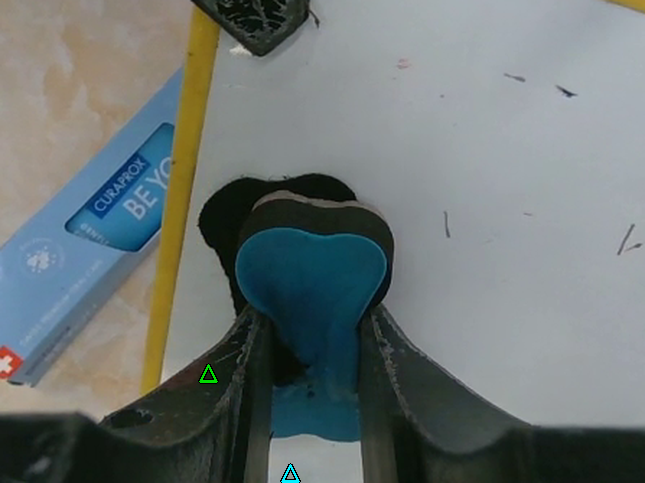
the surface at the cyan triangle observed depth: 21.5 cm
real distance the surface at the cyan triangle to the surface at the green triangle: 13.7 cm
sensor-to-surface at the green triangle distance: 9.5 cm
